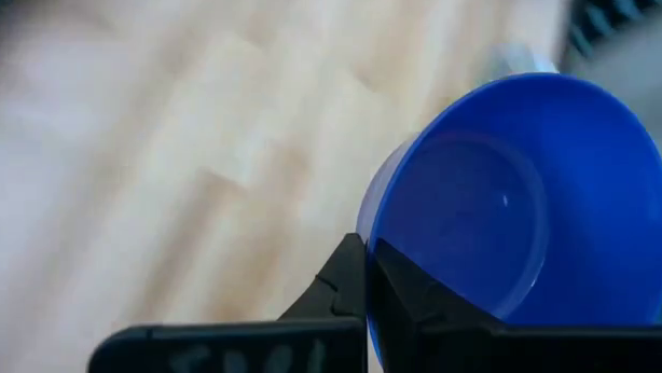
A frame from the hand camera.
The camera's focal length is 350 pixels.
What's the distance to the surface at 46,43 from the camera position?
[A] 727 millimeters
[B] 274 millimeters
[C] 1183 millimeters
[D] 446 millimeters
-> B
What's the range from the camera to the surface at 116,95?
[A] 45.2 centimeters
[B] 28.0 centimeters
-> B
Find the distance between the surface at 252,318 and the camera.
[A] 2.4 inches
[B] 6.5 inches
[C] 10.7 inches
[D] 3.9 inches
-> C
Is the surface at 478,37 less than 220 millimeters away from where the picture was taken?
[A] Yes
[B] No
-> B
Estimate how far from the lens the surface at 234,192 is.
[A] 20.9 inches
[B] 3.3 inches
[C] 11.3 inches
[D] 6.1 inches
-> C
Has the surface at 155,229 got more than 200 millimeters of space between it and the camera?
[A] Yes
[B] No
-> A
